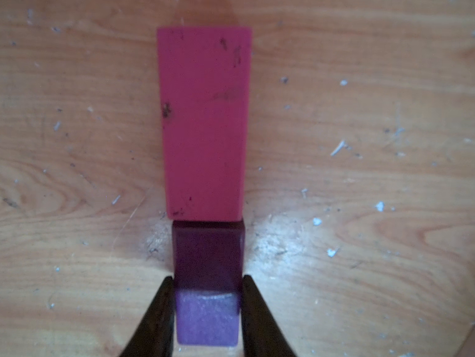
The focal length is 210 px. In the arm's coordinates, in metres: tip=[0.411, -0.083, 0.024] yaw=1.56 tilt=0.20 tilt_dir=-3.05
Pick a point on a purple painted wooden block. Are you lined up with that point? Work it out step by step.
Purple painted wooden block: pixel (207, 317)
Going straight down, the gripper lands at: (208, 286)
Error right in the image: about 0.000 m
Error up in the image: about -0.008 m
Image right, in the arm's axes = (cos(yaw), sin(yaw)) = (cos(1.56), sin(1.56)) = (0.011, 1.000)
Image up, in the arm's axes = (-sin(yaw), cos(yaw)) = (-1.000, 0.011)
Move = error right * image right + error up * image up = 0.000 * (0.011, 1.000) + (-0.008) * (-1.000, 0.011) = (0.008, 0.000) m
Target = tip + move = (0.411, -0.083) + (0.008, 0.000) = (0.419, -0.083) m
Length of the move = sqrt(0.008^2 + 0.000^2) = 0.008 m
Lined up (within 0.02 m)? 0.008 < 0.02, so yes
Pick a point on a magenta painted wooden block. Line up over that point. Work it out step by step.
Magenta painted wooden block: pixel (204, 124)
Going straight down, the gripper lands at: (208, 286)
Error right in the image: about -0.001 m
Error up in the image: about 0.069 m
Image right, in the arm's axes = (cos(yaw), sin(yaw)) = (cos(1.56), sin(1.56)) = (0.011, 1.000)
Image up, in the arm's axes = (-sin(yaw), cos(yaw)) = (-1.000, 0.011)
Move = error right * image right + error up * image up = -0.001 * (0.011, 1.000) + 0.069 * (-1.000, 0.011) = (-0.069, 0.000) m
Target = tip + move = (0.411, -0.083) + (-0.069, 0.000) = (0.342, -0.083) m
Length of the move = sqrt((-0.069)^2 + 0.000^2) = 0.069 m
Lined up already (within 0.02 m)? 0.069 >= 0.02, so no
